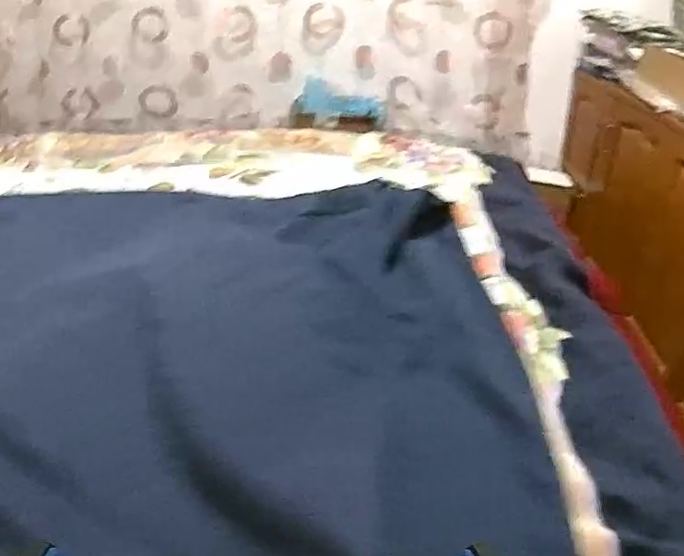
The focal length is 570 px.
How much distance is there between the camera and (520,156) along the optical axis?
6.887 ft

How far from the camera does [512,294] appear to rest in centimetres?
85.9

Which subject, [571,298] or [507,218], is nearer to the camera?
[571,298]

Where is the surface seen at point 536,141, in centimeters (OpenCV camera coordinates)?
(73.6, -54.0, 209.6)

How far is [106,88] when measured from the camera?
1.981 m

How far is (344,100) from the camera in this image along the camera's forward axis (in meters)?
1.979

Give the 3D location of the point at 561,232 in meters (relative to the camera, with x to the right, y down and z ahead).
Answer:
(0.430, -0.103, 1.090)

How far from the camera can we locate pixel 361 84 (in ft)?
6.578

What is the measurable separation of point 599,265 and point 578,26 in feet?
2.918

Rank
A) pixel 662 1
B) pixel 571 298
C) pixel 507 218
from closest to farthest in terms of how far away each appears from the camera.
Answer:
pixel 571 298 → pixel 507 218 → pixel 662 1

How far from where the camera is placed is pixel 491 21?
1.877 metres

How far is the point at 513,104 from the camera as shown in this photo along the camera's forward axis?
2.014 metres

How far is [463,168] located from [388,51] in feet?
2.726

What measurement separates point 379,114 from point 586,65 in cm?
80.7

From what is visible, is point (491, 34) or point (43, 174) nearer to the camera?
point (43, 174)

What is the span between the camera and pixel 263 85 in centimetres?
200.6

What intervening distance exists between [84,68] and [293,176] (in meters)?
1.255

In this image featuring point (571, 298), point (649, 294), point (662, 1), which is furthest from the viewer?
point (662, 1)

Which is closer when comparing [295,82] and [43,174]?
[43,174]

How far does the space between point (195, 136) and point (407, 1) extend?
0.962 meters

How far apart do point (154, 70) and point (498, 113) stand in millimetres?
1231

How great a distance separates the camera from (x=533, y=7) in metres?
1.850

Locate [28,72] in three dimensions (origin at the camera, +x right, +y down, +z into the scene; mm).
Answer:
(-1150, -859, 1923)
